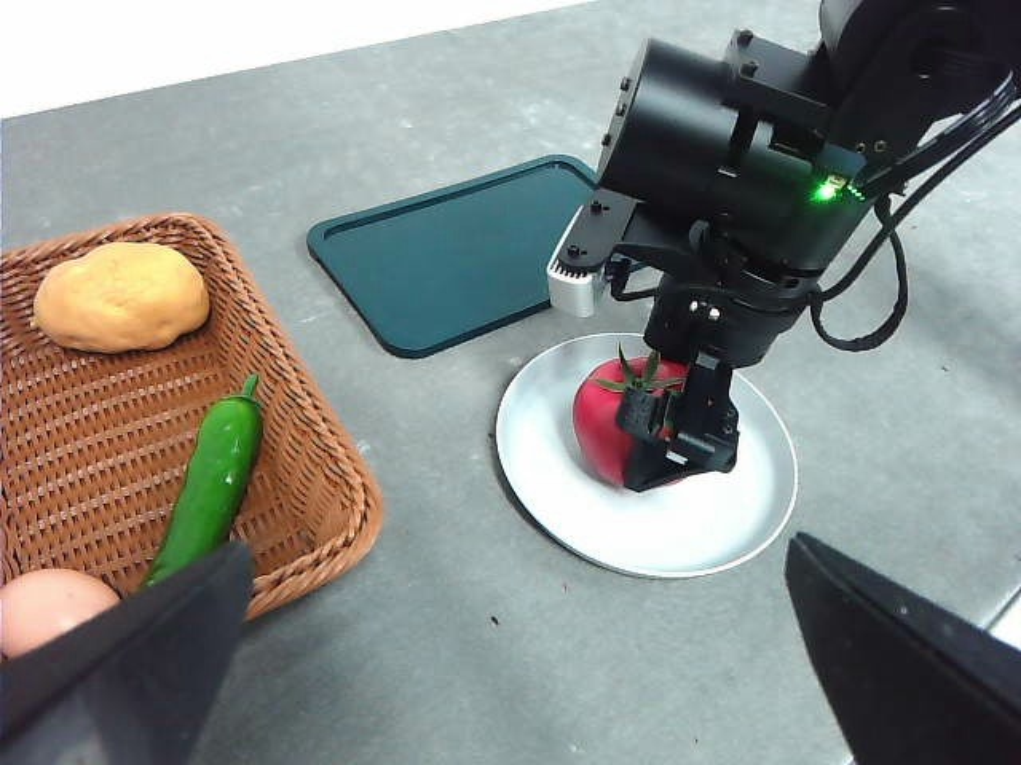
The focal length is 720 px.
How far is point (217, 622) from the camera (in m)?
0.11
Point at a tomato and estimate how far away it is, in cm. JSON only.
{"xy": [605, 418], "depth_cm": 41.8}
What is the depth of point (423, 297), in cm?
53.8
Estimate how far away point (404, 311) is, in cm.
52.5
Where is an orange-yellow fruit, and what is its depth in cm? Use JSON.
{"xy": [122, 294], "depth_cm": 42.2}
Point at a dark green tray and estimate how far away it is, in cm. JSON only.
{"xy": [449, 246], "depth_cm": 58.2}
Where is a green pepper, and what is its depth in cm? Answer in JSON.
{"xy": [216, 480], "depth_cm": 37.8}
